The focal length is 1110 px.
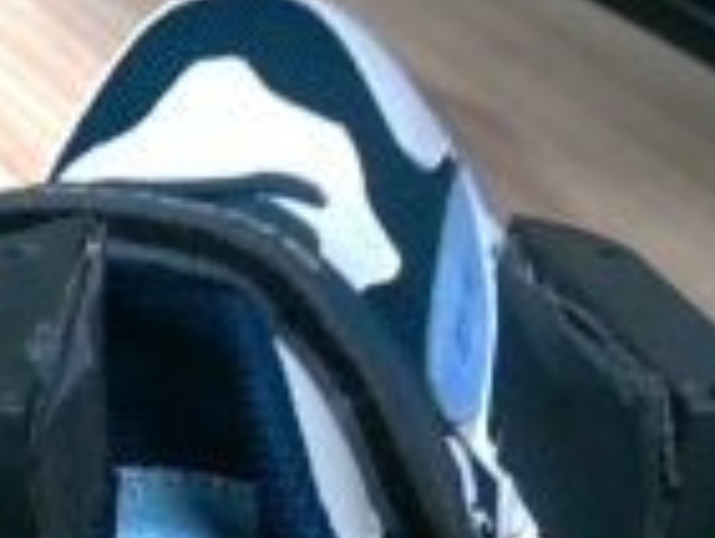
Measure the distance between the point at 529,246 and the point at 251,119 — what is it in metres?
0.093

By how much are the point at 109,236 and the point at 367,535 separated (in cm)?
3.8

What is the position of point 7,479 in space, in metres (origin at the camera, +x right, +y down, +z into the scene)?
(-0.023, 0.014, 0.069)

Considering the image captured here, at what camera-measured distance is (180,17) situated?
0.665ft

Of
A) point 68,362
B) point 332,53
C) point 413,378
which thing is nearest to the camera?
point 68,362

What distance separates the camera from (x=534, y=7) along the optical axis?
0.869ft

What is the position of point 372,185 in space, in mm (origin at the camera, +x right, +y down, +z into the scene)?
(2, -13, 175)

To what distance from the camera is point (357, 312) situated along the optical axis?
118 mm

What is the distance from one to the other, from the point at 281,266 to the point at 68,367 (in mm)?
39

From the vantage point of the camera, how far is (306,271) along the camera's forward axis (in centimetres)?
11.5

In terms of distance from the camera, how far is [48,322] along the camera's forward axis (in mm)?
79

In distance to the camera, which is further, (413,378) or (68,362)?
(413,378)

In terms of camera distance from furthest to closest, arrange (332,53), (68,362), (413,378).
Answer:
1. (332,53)
2. (413,378)
3. (68,362)

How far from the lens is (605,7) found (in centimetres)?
26.1

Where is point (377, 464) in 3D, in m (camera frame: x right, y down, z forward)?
(0.002, 0.020, 0.114)

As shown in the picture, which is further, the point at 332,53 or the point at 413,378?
the point at 332,53

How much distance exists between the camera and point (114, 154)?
18.0cm

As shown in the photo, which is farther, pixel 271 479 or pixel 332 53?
pixel 332 53

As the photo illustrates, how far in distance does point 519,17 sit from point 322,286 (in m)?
0.166

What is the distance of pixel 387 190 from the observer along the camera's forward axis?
0.575 feet

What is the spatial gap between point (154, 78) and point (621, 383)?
13.1cm

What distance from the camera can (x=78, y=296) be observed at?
8.5 centimetres
